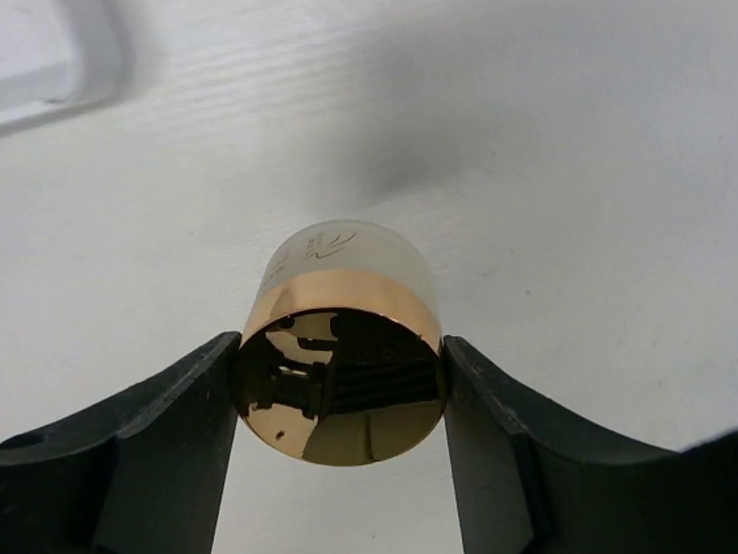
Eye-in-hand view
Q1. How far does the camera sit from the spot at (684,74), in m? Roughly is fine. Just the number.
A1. 0.23

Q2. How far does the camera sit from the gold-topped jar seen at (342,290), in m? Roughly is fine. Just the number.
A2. 0.13

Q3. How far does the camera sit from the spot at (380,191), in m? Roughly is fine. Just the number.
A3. 0.25

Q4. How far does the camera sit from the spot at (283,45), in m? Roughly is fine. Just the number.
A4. 0.22

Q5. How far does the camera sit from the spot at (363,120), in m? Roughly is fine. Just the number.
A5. 0.24

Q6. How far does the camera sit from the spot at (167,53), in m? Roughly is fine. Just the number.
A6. 0.22

